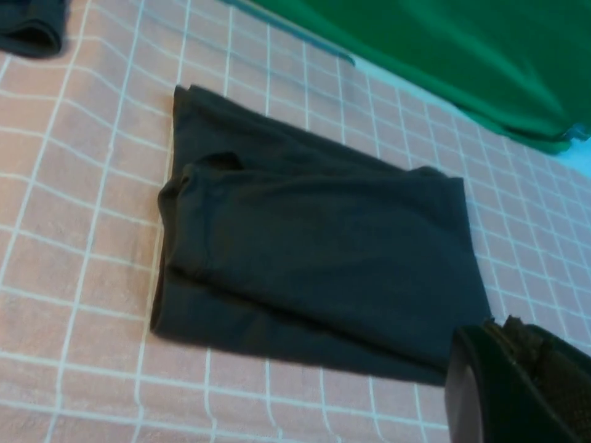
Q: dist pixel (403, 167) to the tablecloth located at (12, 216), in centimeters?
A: Around 43.0cm.
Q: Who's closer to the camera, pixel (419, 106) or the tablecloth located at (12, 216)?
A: The tablecloth located at (12, 216).
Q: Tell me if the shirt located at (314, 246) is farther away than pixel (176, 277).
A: Yes.
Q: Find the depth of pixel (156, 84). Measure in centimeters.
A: Around 52.0cm.
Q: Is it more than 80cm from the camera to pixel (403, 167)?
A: No.
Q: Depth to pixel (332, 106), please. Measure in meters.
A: Around 0.643m.
